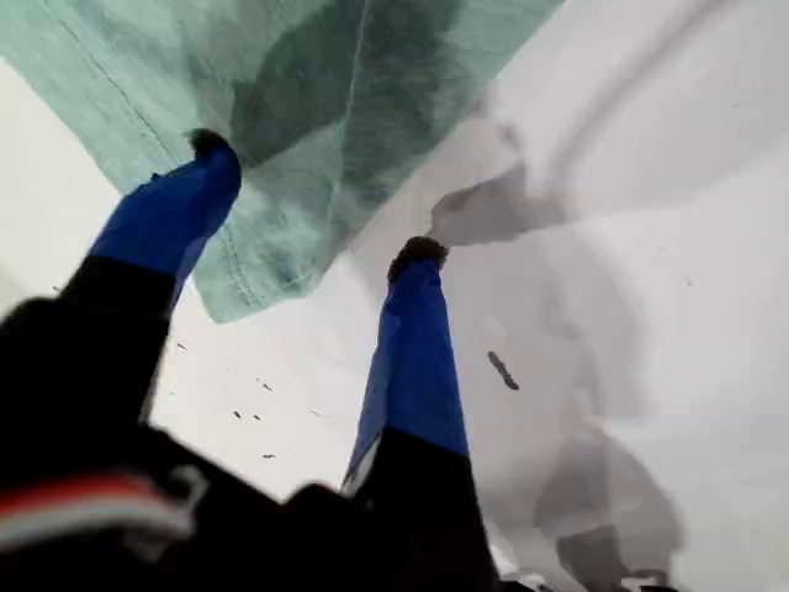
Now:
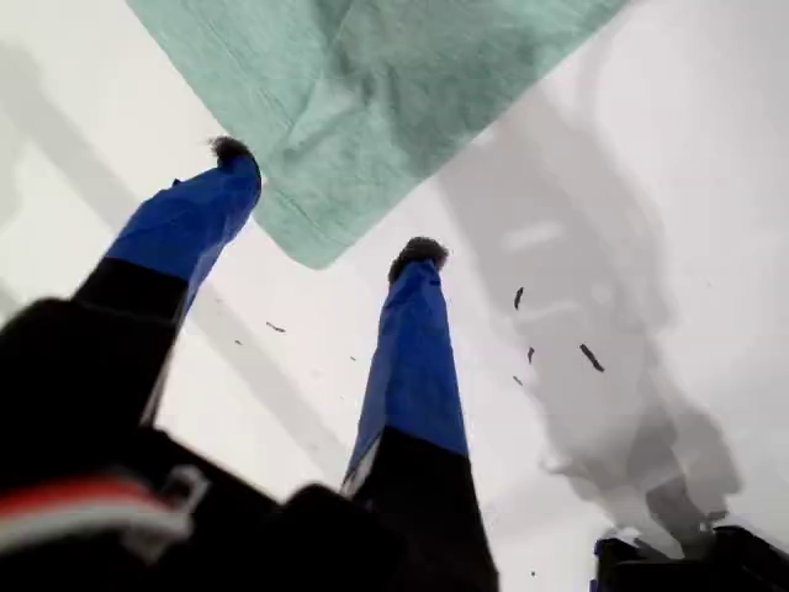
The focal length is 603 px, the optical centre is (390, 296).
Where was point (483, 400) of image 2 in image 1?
hidden
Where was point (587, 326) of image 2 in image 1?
[497, 329]
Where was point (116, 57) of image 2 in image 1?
out of view
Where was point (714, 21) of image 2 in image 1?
out of view
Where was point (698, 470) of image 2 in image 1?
[631, 521]
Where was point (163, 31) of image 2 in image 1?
out of view
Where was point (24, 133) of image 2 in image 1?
out of view
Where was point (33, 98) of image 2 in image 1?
out of view
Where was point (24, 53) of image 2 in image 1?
out of view
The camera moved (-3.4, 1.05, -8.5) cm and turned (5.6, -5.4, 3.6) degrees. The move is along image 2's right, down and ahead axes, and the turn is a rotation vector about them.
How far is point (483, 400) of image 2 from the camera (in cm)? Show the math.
Same point in image 1: hidden, so can't triangulate
Depth by eye ≈ 29.0 cm
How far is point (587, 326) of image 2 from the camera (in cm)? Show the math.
Same point in image 1: (497, 329)
Lens distortion: small
Corrected for the turn = (497, 329) rotated by (-5.6, 5.4, -3.6) degrees = (562, 381)
Disparity in y = 381 - 326 = 55 px
Pixels from centre = 381 - 296 = 85 px
Depth = (focal length × move down - pixels from centre × move ahead) / disparity = (603 × 1.05 - 85 × (-8.5)) / 55 = (633.15 - (-722.5)) / 55 = 1355.65 / 55 = 24.6 cm
